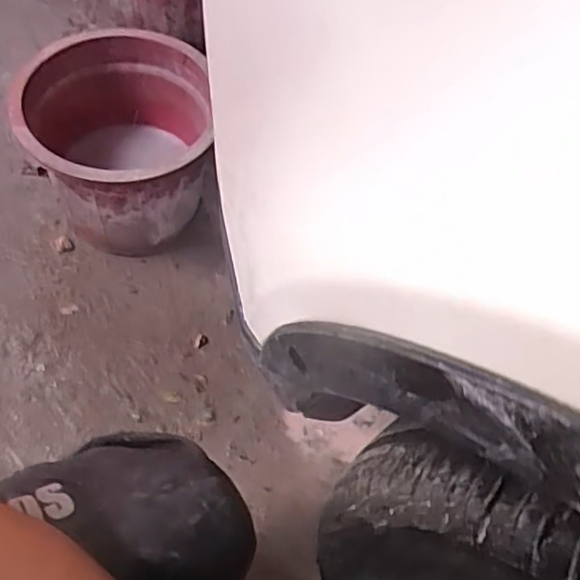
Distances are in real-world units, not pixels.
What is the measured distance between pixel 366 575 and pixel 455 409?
0.270 metres

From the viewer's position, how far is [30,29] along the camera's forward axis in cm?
103.3

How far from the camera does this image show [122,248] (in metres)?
0.900

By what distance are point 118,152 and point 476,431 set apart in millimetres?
872

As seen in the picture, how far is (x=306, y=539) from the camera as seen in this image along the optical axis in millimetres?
764

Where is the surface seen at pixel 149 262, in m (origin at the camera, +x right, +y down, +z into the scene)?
(-0.206, -0.040, 0.918)

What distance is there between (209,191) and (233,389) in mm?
340

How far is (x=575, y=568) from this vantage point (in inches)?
10.63

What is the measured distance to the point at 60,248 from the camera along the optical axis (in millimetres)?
896

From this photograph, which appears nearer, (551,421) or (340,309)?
(551,421)

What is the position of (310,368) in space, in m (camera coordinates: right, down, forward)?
(0.011, 0.043, 0.349)

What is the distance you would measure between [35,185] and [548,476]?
874 millimetres

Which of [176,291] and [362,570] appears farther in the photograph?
[176,291]

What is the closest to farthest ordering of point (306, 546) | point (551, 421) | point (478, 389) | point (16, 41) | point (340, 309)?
1. point (551, 421)
2. point (478, 389)
3. point (340, 309)
4. point (306, 546)
5. point (16, 41)

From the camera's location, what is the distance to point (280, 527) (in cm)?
77.6

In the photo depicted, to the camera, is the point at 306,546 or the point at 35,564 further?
the point at 306,546

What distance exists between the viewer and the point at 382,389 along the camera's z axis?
0.890 ft

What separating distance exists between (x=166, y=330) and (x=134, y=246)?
0.132 metres

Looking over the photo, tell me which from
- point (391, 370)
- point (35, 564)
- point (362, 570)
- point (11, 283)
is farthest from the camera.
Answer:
point (11, 283)

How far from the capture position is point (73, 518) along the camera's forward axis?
1.400 ft

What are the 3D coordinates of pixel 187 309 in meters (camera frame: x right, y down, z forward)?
(-0.146, 0.028, 0.896)

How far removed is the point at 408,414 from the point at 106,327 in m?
0.667

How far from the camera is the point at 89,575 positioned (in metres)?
0.374
